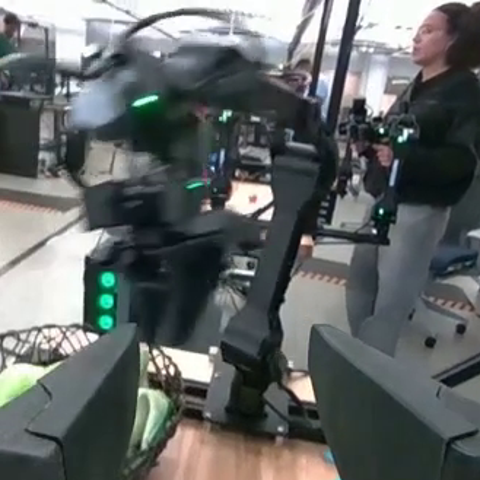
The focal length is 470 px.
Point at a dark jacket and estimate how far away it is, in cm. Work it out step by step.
Pixel: (448, 107)
Opposite edges: (435, 76), (447, 205)
Apparent span = sqrt((447 - 435)^2 + (205 - 76)^2) = 130 px
Real span: about 47.2 cm
Depth = focal length * real span / apparent span = 470 * 47.2 / 130 = 170.6 cm
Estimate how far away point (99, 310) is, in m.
2.381
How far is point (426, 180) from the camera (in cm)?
165.5
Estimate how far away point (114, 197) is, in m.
0.373
